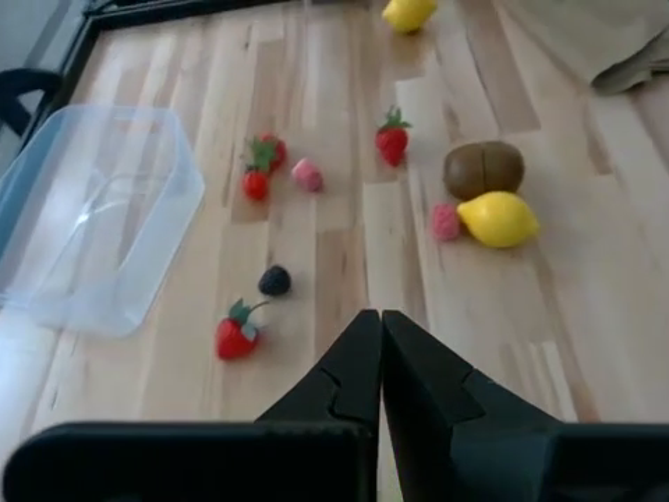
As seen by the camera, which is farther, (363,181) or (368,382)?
(363,181)

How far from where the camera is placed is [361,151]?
0.44 meters

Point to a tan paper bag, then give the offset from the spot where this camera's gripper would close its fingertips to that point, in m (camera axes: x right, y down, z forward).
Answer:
(594, 41), offset (0.258, -0.239, 0.351)

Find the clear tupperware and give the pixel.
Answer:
(80,216)

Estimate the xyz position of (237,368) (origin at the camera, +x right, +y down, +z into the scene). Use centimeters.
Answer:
(-7.2, 8.8, 33.7)

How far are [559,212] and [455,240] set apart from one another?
0.09 meters

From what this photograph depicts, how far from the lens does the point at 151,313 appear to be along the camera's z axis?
0.38 m

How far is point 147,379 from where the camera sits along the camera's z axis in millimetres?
344

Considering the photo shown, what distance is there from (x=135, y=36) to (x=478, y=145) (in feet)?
1.65

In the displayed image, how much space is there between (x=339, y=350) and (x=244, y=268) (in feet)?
1.03

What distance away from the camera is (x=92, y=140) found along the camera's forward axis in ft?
1.67

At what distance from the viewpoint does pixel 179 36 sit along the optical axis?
0.60 metres

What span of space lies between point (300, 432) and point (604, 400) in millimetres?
317

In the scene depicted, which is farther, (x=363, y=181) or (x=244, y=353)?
(x=363, y=181)

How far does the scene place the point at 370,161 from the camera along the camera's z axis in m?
0.43

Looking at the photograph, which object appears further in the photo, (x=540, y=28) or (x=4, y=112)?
(x=4, y=112)

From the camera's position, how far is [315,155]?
44.3 cm

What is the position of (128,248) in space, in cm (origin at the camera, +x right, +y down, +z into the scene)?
(-18.8, -0.2, 41.7)

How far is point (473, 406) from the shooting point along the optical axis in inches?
2.41
